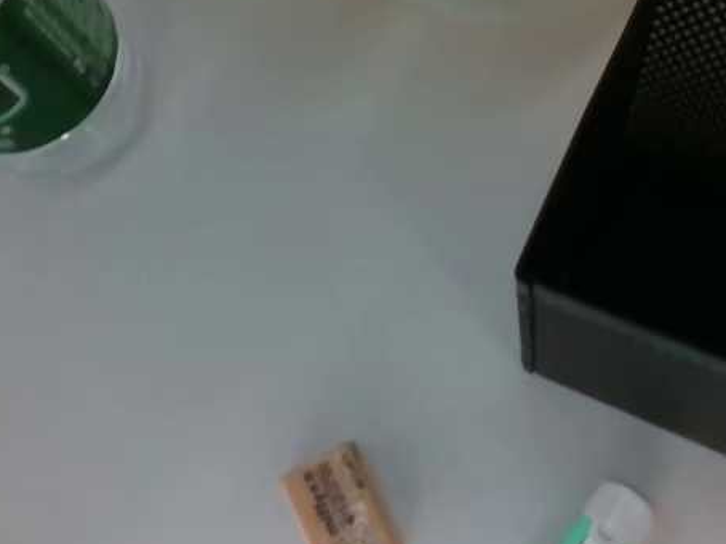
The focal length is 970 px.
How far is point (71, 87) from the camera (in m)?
0.260
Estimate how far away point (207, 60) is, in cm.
30.5
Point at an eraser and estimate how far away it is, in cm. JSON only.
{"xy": [333, 492], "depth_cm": 25.1}
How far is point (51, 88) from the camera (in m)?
0.254
